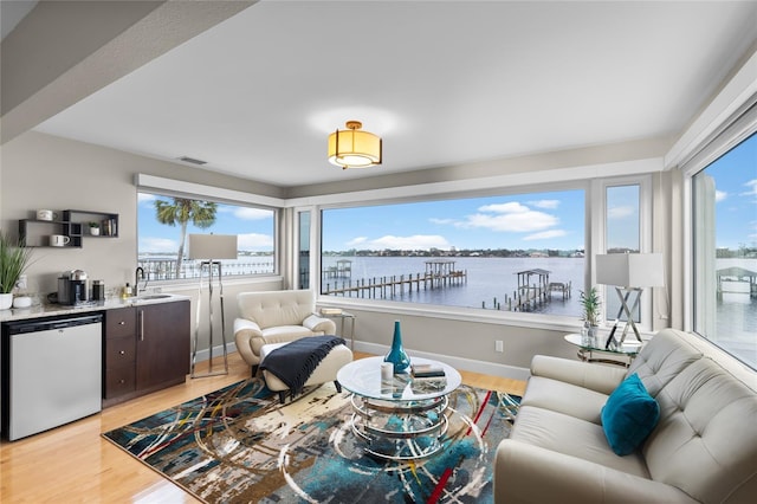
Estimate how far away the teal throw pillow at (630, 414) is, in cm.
166.7
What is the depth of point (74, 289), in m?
3.14
